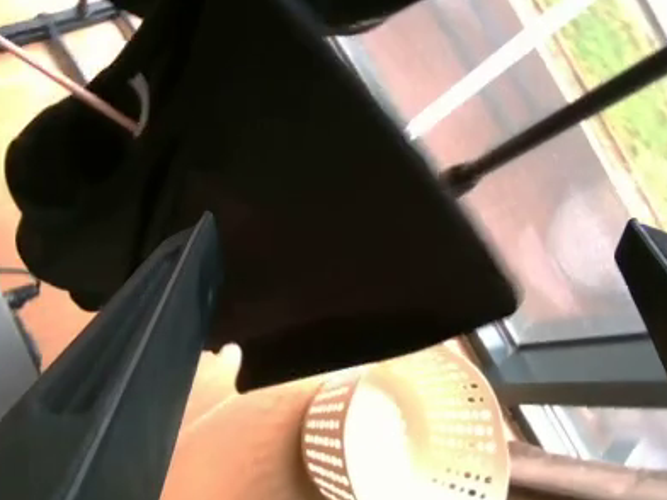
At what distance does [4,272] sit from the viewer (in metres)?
1.086

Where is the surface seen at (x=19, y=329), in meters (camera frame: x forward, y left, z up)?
(0.953, 0.519, -0.133)

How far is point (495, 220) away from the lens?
133.1cm

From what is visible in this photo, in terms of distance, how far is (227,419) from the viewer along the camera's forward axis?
48.10 inches

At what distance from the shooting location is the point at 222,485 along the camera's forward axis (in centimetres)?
117.8

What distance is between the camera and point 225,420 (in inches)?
47.98

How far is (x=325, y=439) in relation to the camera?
118.7cm

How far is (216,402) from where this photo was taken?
1232mm

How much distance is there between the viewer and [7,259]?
1.106 meters

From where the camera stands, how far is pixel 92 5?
1289 mm
